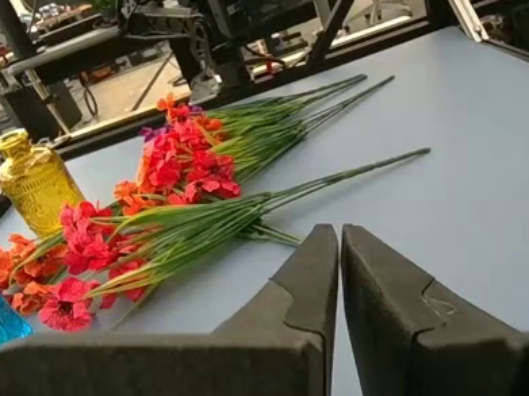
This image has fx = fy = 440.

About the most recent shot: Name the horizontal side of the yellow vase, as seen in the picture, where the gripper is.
right
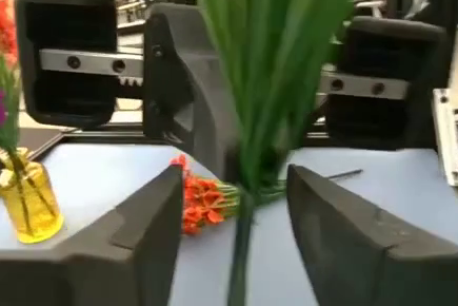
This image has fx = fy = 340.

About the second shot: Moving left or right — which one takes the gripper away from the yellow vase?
right
